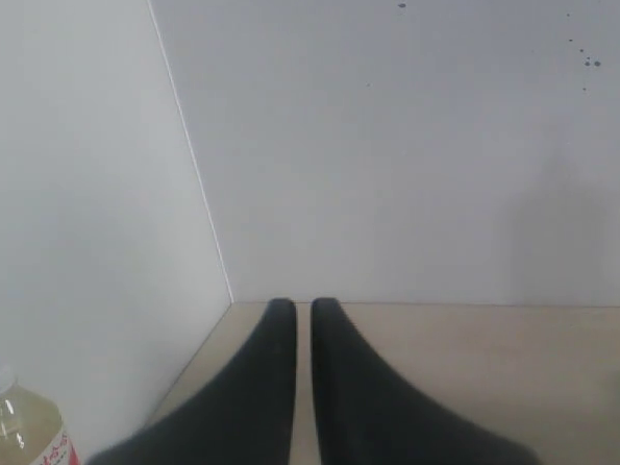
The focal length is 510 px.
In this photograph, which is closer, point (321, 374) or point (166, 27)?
point (321, 374)

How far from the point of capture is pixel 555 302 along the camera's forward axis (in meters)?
0.699

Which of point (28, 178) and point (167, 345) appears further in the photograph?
point (167, 345)

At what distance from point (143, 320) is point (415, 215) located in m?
0.370

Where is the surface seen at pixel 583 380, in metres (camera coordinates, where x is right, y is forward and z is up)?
(0.303, 0.584, -0.163)

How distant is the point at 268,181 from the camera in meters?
0.724

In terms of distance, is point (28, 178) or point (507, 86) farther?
point (507, 86)

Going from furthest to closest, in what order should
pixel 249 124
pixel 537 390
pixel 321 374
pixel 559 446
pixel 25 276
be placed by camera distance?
pixel 249 124, pixel 537 390, pixel 559 446, pixel 25 276, pixel 321 374

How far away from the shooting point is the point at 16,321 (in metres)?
0.437

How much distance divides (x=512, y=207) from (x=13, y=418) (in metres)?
0.567

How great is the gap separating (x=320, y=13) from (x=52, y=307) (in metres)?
0.430

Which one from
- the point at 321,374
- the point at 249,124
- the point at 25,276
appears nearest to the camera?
the point at 321,374

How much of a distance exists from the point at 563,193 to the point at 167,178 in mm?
494

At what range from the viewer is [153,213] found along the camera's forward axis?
2.081 feet

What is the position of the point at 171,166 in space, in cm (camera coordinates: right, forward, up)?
(-18.3, 67.4, 8.7)

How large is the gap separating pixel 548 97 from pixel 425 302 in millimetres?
322

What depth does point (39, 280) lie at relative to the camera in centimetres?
46.0

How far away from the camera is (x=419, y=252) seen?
0.715 meters

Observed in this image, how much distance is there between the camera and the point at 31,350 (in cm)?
45.3

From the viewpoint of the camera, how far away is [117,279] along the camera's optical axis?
563 mm

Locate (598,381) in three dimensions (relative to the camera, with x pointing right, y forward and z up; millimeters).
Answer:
(318, 579, -163)

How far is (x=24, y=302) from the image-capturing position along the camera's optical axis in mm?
445

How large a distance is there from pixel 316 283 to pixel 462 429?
0.727 metres
